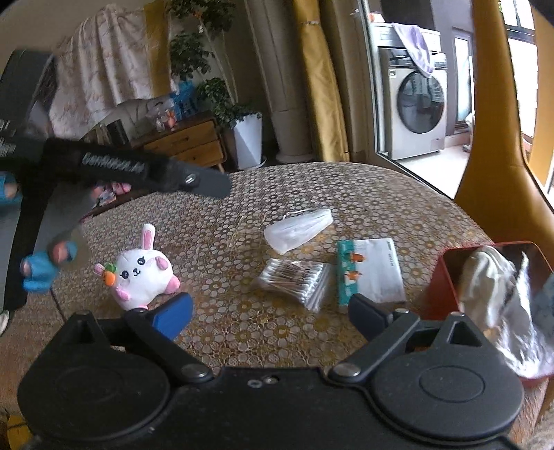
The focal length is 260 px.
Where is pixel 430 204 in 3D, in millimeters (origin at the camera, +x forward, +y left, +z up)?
(428, -304, 61)

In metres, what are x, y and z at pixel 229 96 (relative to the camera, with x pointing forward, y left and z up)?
(1.585, 0.303, 0.969)

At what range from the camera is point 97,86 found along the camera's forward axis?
1307 mm

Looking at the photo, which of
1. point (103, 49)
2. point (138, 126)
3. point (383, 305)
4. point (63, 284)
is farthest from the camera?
point (138, 126)

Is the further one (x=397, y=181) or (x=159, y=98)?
(x=159, y=98)

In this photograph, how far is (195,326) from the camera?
12.93 inches

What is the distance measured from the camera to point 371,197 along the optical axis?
482mm

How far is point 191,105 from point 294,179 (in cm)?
152.1

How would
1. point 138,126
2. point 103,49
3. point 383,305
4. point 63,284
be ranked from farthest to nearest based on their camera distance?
point 138,126 > point 103,49 > point 63,284 > point 383,305

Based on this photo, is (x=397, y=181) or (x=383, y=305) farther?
(x=397, y=181)

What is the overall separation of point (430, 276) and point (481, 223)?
1.454 ft

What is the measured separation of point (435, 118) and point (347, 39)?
0.92 m

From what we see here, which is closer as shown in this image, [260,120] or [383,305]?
[383,305]

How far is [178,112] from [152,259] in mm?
1695

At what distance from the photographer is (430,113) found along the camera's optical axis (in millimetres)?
1470

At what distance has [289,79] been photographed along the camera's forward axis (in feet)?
4.62

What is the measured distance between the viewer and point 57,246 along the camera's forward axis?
14.7 cm

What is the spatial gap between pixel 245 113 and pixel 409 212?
1467mm

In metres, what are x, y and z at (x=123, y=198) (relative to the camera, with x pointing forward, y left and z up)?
(1.651, 1.092, 0.275)

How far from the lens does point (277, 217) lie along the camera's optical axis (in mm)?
494

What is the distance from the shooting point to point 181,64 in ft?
4.43

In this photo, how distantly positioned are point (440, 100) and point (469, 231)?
5.635 feet

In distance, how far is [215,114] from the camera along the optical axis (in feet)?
5.02
